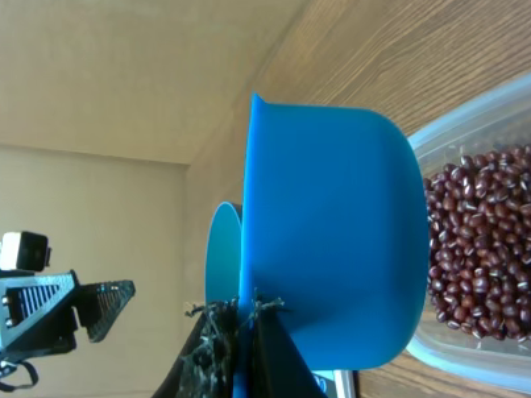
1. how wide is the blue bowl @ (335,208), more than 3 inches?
No
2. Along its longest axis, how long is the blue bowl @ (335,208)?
2.7 inches
